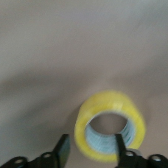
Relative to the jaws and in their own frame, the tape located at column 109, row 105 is 0.021 m to the right, 0.030 m up and 0.042 m forward.
